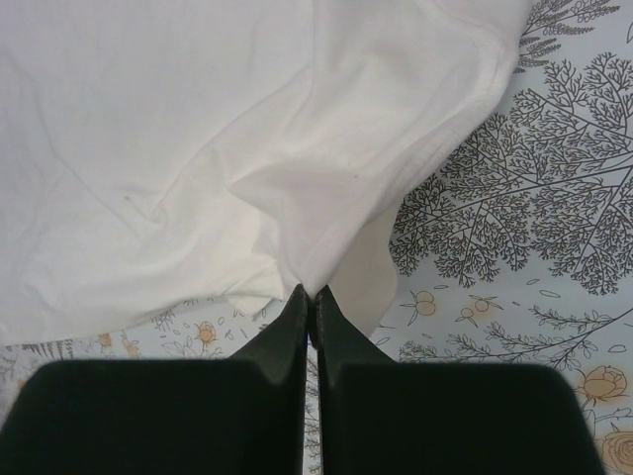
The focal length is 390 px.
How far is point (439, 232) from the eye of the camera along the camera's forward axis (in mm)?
209

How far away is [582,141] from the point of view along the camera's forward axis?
171mm

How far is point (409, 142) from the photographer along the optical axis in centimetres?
19.4

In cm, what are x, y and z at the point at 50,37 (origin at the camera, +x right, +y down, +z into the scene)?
(-21.2, -16.4, 30.7)

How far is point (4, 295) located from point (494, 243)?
52.7 centimetres

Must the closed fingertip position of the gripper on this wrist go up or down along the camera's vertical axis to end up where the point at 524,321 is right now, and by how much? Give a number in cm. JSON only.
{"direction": "down", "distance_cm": 2.2}

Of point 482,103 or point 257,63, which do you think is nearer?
point 482,103

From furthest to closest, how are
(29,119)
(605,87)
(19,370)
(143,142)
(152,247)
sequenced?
1. (19,370)
2. (29,119)
3. (152,247)
4. (143,142)
5. (605,87)

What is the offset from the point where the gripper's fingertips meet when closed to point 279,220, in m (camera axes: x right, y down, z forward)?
(-0.022, -0.033, 0.092)

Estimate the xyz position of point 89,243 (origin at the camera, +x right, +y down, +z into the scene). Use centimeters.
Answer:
(-20.7, 0.2, 35.2)

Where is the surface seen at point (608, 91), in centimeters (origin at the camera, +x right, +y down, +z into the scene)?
(12.3, -6.4, 16.2)

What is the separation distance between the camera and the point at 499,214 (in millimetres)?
193

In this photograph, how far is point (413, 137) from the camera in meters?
0.194

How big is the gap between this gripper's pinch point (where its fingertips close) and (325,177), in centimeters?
8.9

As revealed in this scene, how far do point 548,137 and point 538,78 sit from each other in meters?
0.026

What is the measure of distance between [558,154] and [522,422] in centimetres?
18.1

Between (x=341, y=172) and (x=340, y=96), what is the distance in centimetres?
4.1

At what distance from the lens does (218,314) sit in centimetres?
30.0

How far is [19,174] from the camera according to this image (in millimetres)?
375

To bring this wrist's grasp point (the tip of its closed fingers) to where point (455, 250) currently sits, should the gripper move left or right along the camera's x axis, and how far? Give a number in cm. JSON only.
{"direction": "right", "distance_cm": 7.5}

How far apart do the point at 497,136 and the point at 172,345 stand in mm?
295

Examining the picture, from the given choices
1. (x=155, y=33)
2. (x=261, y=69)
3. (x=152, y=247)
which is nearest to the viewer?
(x=261, y=69)

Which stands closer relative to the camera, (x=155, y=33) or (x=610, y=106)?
(x=610, y=106)

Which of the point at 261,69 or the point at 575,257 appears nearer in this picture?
the point at 575,257

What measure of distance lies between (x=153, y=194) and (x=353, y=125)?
0.172m

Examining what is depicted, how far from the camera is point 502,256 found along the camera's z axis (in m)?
0.198

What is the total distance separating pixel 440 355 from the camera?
22.6cm
